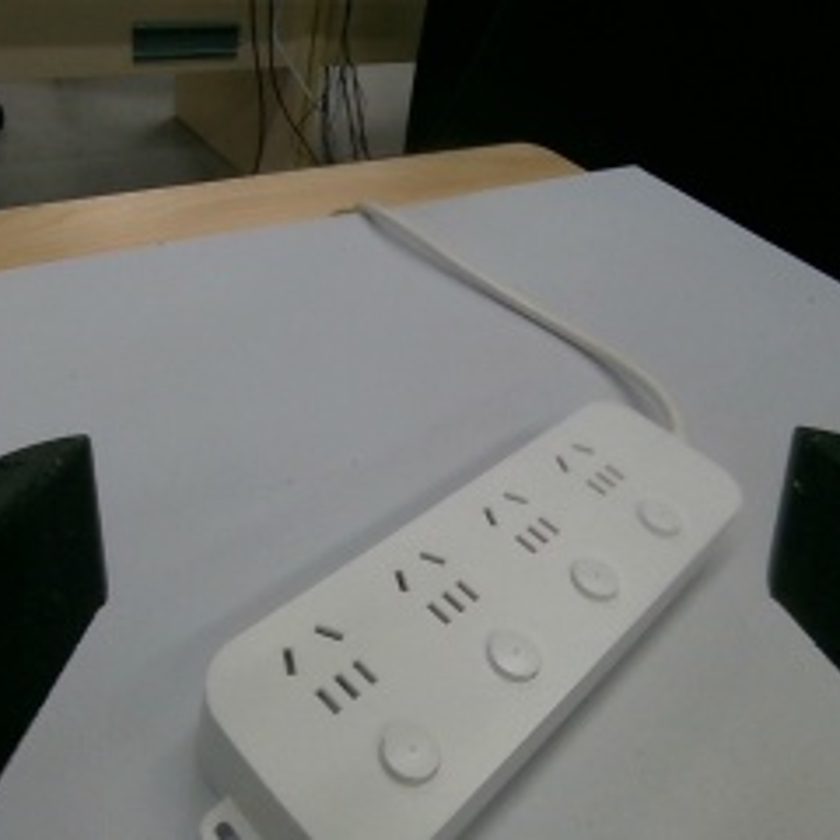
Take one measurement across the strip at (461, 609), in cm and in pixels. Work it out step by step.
Physical size ≈ 7.0 cm
Edge pixels: (406, 527), (546, 737)
Apparent size = √((546 − 406)² + (737 − 527)²) = 252 px
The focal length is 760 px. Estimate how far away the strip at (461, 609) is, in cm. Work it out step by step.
Distance = focal length × physical size / apparent size = 760 × 7.0 / 252 = 21.1 cm
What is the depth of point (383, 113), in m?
1.649
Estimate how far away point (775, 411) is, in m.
0.368
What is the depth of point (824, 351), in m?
0.420
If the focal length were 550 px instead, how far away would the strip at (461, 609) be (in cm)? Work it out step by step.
Distance = focal length × physical size / apparent size = 550 × 7.0 / 252 = 15.3 cm
